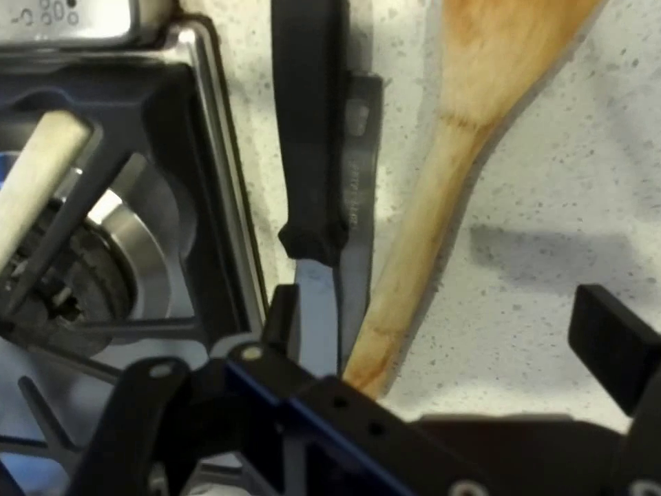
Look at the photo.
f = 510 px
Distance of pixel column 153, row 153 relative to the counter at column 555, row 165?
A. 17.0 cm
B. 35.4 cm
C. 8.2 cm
A
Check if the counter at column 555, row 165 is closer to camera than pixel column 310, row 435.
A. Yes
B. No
B
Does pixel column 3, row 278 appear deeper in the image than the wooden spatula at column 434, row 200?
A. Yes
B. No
A
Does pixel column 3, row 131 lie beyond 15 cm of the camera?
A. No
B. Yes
B
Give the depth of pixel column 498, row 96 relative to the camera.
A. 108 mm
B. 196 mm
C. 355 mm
B
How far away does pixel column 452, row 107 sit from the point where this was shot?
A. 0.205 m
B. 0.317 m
A
